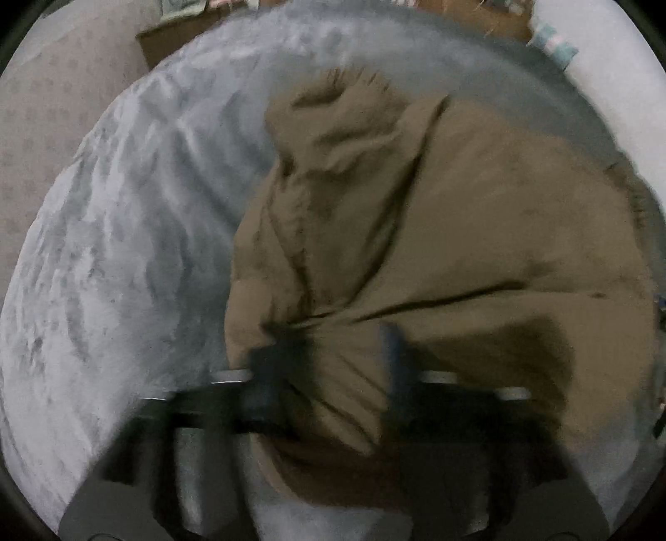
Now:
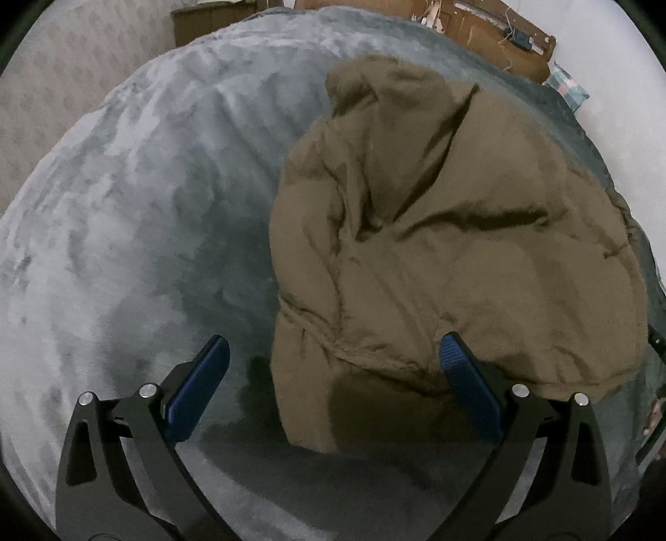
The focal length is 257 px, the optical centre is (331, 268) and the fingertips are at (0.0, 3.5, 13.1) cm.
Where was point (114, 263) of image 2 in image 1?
[110, 348]
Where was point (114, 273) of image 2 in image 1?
[112, 358]
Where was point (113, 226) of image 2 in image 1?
[102, 310]
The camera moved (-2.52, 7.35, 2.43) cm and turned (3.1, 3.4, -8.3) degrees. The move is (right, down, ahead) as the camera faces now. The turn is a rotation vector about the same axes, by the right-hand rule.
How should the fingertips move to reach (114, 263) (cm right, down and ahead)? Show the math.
Match in image 1: (110, 348)
Lens distortion: too large to triangulate
Estimated depth ≈ 14.5 cm
Right of the camera ≈ -16.8 cm
Down from the camera ≈ -0.4 cm
Offset = (right, down, depth) - fingertips = (-16.8, -0.4, 14.5) - (0.0, 3.5, 13.1) = (-16.8, -3.9, 1.4) cm
Between the fingers? no
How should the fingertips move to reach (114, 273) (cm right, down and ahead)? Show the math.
Match in image 1: (112, 358)
Lens distortion: too large to triangulate
Estimated depth ≈ 14.2 cm
Right of the camera ≈ -16.5 cm
Down from the camera ≈ 0.4 cm
Offset = (right, down, depth) - fingertips = (-16.5, 0.4, 14.2) - (0.0, 3.5, 13.1) = (-16.5, -3.1, 1.1) cm
Between the fingers? no
